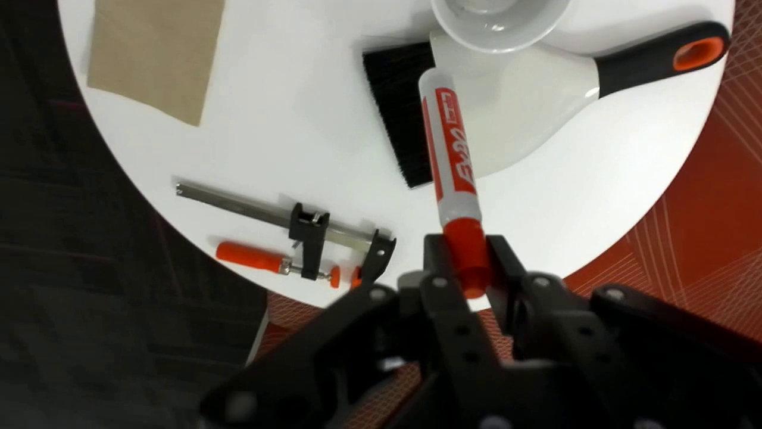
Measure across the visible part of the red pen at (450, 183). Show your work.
Real size ≈ 1.6 cm
Opposite edges: (435, 186), (474, 179)
Size in the image = √((474 − 435)² + (186 − 179)²) = 40 px
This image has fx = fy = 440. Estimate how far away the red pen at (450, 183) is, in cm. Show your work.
Depth = focal length × real size / size in the image = 440 × 1.6 / 40 = 17.6 cm
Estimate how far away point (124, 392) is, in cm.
218.4
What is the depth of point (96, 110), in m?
0.432
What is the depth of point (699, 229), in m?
0.824
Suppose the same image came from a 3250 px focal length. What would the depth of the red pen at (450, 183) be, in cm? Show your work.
Depth = focal length × real size / size in the image = 3250 × 1.6 / 40 = 130.0 cm
